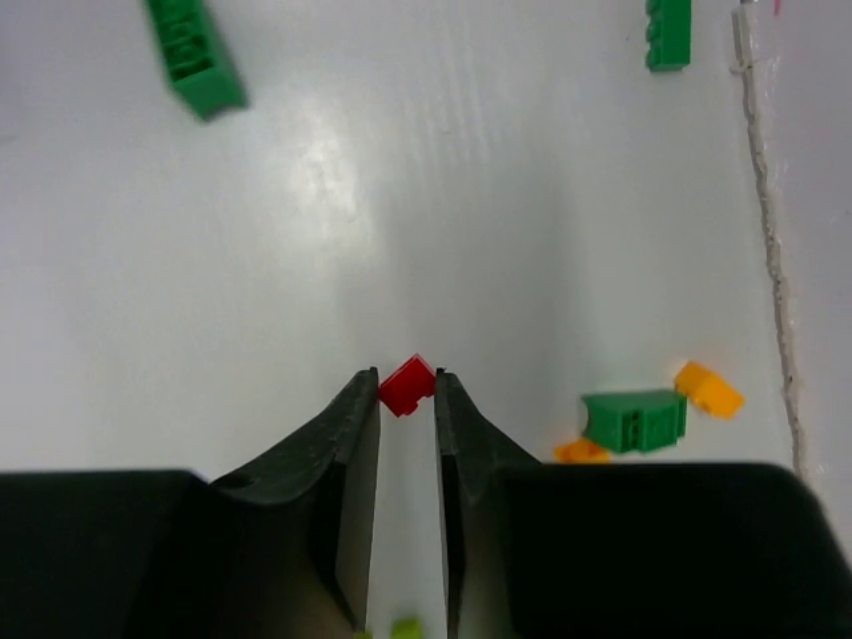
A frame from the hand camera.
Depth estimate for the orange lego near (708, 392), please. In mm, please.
approx. 176 mm
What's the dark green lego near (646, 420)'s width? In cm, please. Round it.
approx. 2 cm
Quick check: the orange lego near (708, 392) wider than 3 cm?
nope
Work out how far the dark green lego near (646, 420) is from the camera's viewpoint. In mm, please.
approx. 171 mm
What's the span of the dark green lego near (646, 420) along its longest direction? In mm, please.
approx. 33 mm
